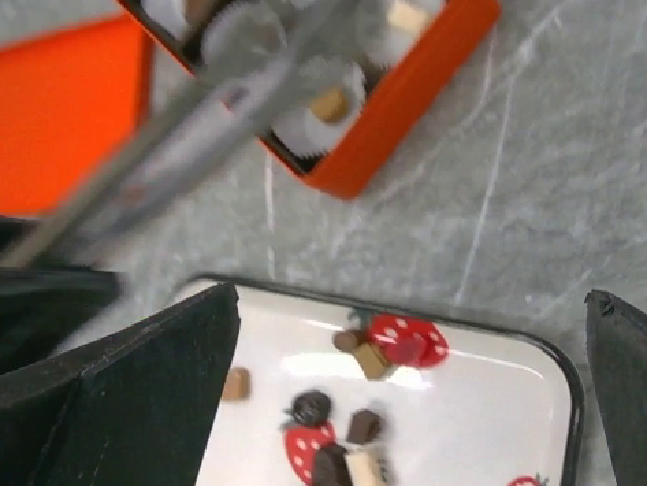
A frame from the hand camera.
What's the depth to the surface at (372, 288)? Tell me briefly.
Close to 456 millimetres.
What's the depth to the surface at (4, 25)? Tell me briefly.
Close to 769 millimetres.
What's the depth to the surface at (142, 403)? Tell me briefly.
Close to 110 millimetres.
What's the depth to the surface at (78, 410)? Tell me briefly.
Close to 92 millimetres.
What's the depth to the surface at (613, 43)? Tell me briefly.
Close to 384 millimetres.
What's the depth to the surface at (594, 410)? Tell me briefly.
Close to 358 millimetres.
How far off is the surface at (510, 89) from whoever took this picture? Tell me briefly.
420 millimetres, roughly.
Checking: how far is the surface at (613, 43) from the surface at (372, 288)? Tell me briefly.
roughly 250 millimetres
